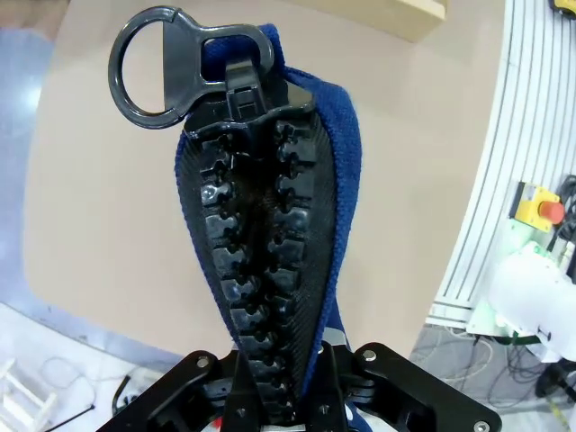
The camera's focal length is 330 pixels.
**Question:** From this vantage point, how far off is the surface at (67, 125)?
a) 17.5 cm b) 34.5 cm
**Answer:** b

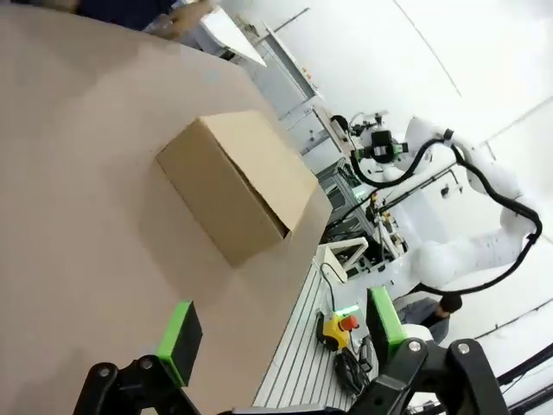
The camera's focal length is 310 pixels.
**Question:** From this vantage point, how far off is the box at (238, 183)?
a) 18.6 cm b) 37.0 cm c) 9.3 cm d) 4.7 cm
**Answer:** b

